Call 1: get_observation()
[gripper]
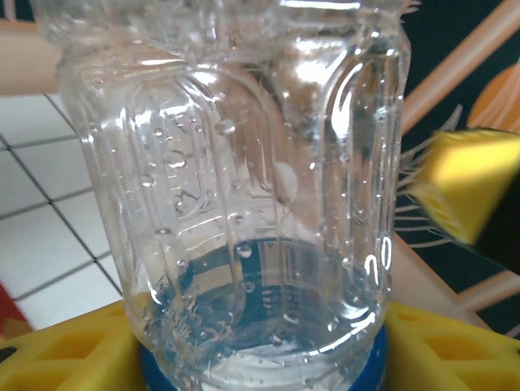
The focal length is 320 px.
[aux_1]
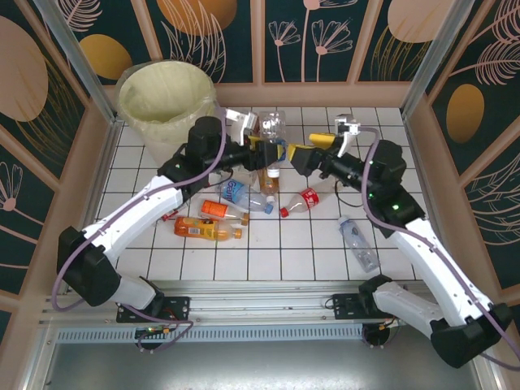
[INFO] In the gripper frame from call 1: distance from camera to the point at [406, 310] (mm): 83
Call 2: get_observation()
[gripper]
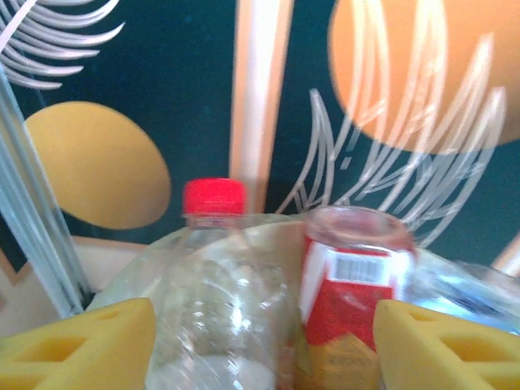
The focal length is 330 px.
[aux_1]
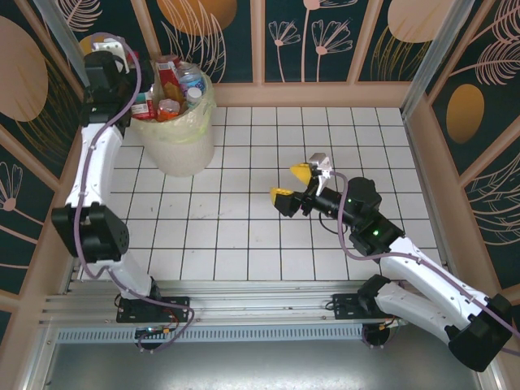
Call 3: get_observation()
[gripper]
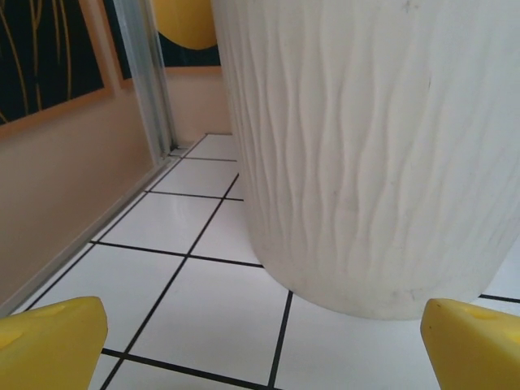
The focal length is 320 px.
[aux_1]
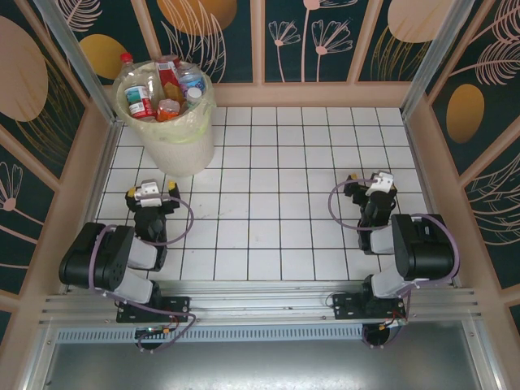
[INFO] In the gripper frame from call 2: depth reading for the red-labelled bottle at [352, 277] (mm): 186
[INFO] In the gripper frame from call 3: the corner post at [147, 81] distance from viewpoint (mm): 495
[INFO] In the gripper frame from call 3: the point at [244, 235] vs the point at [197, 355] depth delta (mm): 105
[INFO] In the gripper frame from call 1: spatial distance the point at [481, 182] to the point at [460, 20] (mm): 491
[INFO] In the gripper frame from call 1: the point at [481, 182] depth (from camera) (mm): 143
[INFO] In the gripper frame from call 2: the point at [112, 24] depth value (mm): 273
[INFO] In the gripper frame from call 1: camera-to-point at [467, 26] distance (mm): 493
